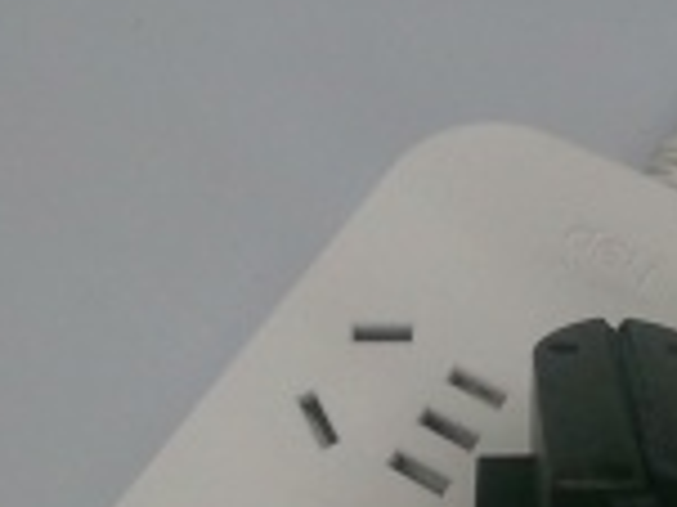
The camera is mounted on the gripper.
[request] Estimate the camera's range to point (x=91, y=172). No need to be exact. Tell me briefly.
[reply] Point (x=91, y=172) is at a depth of 7 inches.
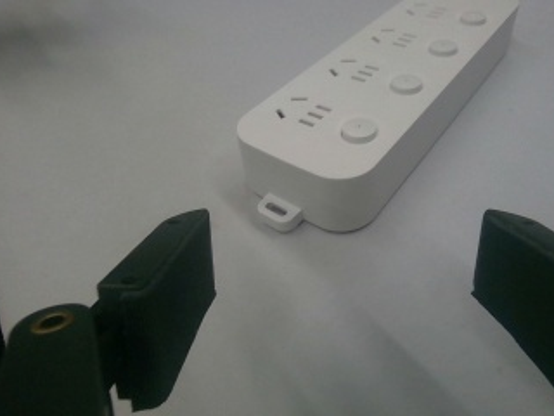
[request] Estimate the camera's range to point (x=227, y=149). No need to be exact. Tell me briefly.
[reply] Point (x=227, y=149) is at a depth of 8 inches.
